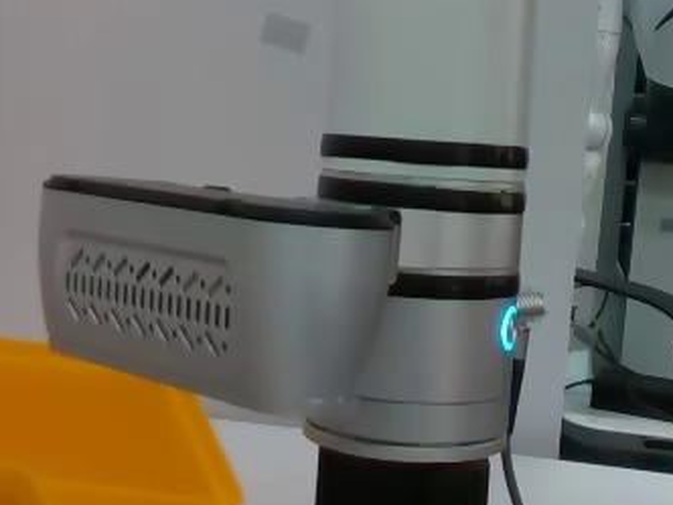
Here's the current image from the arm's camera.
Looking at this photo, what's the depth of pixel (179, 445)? 56.1 cm
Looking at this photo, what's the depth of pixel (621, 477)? 77.8 cm
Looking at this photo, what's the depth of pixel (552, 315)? 81.3 cm
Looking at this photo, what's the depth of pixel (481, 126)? 34.3 cm
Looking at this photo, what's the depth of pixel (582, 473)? 77.9 cm
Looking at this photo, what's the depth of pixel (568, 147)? 79.2 cm
